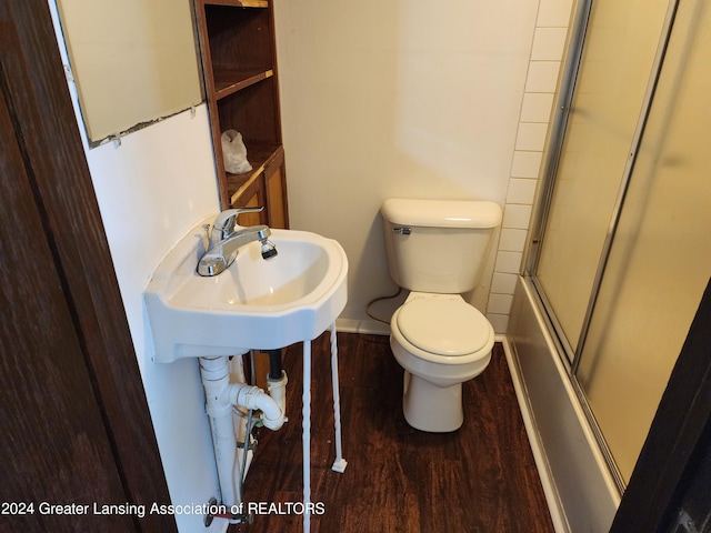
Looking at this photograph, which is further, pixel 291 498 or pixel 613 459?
pixel 291 498

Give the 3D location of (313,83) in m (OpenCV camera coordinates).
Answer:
(-0.17, -0.73, 1.84)

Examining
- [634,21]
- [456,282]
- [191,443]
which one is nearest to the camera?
[191,443]

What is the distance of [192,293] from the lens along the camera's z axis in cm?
98

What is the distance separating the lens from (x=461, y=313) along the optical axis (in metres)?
1.75

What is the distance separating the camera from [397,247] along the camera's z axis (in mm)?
1908

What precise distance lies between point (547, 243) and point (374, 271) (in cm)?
76

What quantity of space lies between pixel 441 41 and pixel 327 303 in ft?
4.10

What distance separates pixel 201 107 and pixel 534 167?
1346mm

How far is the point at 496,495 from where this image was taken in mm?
1522

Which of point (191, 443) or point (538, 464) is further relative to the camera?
point (538, 464)

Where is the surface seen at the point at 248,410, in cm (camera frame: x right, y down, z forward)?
(-31, 42, 135)

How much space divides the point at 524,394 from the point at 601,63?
1.26 m

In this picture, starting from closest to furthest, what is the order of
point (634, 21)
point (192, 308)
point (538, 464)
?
1. point (192, 308)
2. point (634, 21)
3. point (538, 464)

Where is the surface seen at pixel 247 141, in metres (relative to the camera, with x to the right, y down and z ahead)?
(-0.44, -0.51, 1.88)

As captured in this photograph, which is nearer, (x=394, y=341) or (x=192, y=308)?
(x=192, y=308)

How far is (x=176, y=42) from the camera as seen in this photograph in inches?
39.0

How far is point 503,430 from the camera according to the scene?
1.78m

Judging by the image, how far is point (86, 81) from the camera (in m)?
0.70

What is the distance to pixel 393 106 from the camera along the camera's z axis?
1836mm

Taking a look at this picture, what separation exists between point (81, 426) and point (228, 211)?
570 millimetres

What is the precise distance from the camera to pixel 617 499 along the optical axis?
1.11 meters

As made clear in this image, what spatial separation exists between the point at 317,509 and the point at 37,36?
1.43m
